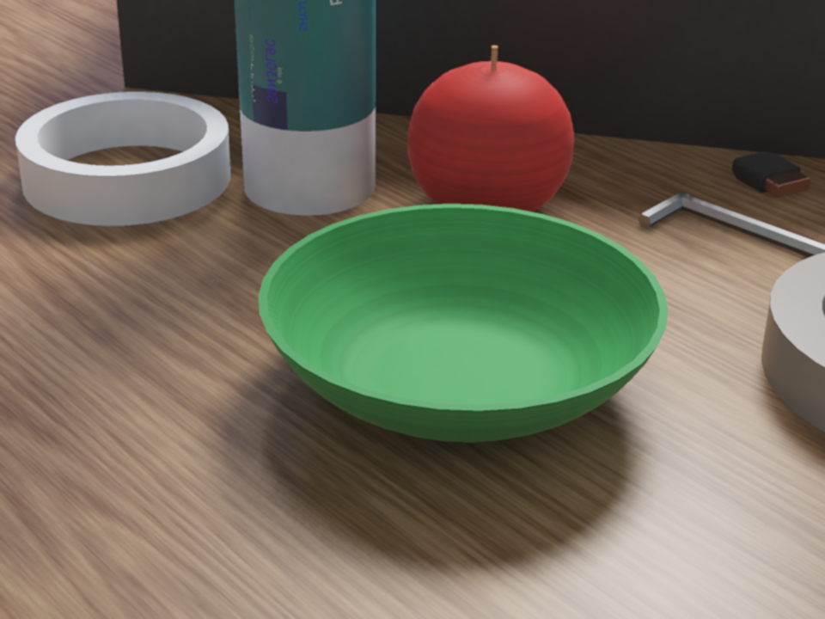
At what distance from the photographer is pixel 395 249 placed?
0.55m

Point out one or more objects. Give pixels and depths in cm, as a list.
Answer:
- plug (770, 174): 64.4 cm
- bowl (462, 319): 53.9 cm

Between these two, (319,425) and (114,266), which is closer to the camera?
(319,425)

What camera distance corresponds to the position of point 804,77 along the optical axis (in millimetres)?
664

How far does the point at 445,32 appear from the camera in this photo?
69.3cm

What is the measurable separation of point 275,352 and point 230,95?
252 millimetres

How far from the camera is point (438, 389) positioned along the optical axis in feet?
1.63

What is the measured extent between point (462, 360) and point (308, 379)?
7.9 centimetres

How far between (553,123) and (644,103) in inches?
4.64

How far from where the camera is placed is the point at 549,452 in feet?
1.55

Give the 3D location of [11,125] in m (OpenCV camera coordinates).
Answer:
(-0.200, -0.091, 0.702)

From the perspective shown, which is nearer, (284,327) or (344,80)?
(284,327)

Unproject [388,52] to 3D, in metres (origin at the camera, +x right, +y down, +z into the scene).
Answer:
(-0.012, -0.128, 0.705)

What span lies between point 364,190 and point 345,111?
0.142 ft

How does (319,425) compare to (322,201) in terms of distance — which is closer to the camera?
(319,425)

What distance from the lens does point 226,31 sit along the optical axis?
0.72m

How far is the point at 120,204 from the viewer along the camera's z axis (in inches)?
23.85

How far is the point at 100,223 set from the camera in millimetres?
610
